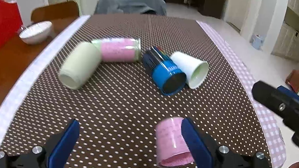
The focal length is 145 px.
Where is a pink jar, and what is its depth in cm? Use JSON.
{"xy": [118, 49], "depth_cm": 36.1}
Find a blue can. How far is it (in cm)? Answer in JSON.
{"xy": [165, 71], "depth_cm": 28.8}
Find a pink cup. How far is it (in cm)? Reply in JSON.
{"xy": [172, 142], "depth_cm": 18.2}
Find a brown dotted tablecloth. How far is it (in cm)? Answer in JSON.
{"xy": [118, 107], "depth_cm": 29.2}
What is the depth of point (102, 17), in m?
0.726
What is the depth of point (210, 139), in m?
0.079
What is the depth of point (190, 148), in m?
0.092
